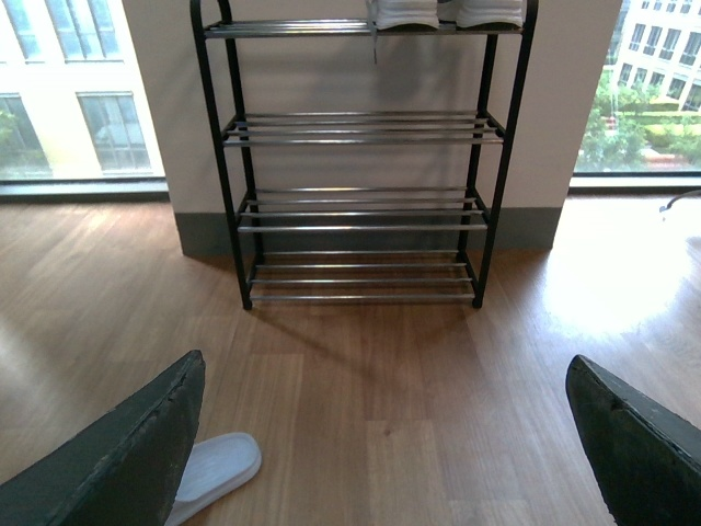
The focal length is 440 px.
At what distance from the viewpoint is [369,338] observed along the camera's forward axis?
2.892ft

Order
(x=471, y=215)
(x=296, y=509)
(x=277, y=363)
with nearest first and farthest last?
(x=296, y=509)
(x=277, y=363)
(x=471, y=215)

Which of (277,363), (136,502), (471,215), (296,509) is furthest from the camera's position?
(471,215)

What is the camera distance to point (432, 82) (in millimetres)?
884

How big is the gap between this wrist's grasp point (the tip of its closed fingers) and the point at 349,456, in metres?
0.63

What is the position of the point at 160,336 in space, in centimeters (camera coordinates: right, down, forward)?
(-38.7, 14.0, 88.4)

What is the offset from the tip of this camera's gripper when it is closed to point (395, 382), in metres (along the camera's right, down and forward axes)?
(0.073, 0.184, 0.684)

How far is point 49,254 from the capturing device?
3.801ft

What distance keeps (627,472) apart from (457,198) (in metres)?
1.01

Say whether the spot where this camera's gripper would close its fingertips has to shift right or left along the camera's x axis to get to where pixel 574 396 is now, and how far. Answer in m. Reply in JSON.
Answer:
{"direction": "right", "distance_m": 0.041}

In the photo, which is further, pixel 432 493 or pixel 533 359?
pixel 533 359

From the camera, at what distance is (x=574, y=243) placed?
1.19 m

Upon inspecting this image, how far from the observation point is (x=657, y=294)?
39.23 inches

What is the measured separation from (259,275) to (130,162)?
67.1 centimetres

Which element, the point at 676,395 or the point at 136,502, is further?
the point at 676,395

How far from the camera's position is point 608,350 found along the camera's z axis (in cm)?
84.2

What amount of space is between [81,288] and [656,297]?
133.7 cm

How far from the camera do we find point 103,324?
36.04 inches

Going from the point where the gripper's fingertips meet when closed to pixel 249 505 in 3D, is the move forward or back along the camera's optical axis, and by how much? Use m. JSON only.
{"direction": "forward", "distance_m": 0.509}

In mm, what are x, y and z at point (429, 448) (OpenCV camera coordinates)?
(123, 280, 675)

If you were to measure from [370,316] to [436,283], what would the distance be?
0.635ft

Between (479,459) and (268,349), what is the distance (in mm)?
428

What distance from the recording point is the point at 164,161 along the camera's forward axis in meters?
1.00

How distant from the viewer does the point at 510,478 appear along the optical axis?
0.63 metres

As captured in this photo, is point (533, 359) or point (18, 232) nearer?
point (533, 359)

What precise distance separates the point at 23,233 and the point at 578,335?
1.48 meters

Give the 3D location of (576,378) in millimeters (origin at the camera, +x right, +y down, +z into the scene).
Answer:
(49, 24, 95)
